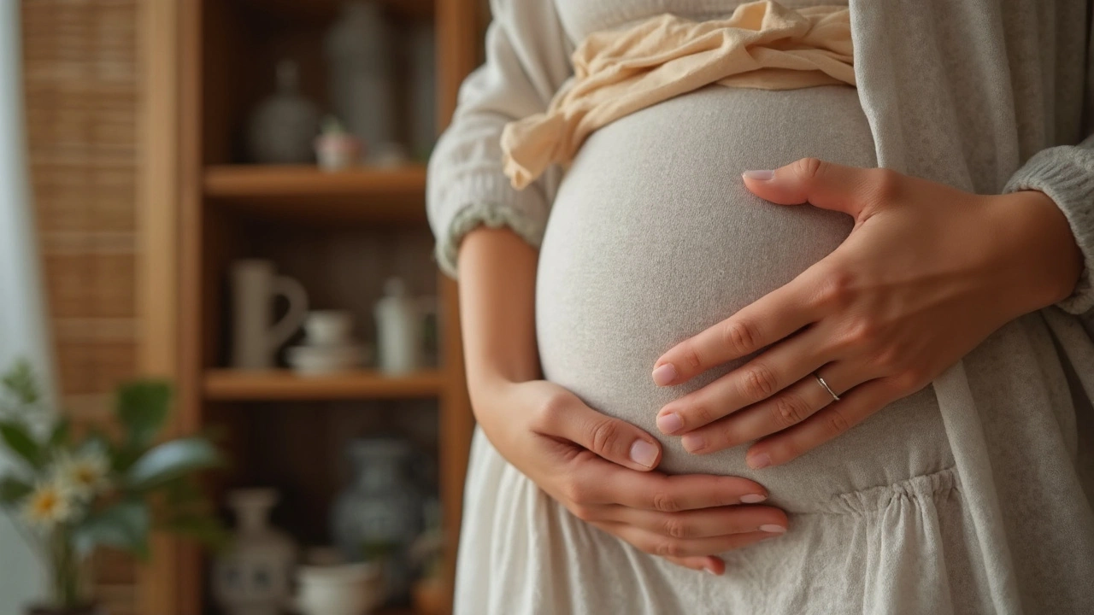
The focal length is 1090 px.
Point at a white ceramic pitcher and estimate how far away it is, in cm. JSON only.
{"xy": [261, 312], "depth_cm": 178.5}
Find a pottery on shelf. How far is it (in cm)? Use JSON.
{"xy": [379, 509], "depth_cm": 178.3}
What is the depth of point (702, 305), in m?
0.723
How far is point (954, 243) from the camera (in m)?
0.681
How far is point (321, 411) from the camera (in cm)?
197.6
